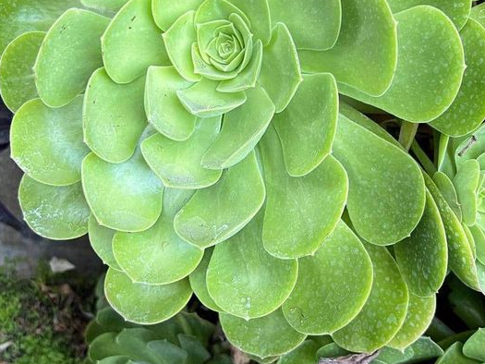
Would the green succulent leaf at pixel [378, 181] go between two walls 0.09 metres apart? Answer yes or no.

Yes

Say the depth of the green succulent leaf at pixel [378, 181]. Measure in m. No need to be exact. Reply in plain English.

0.54 metres.

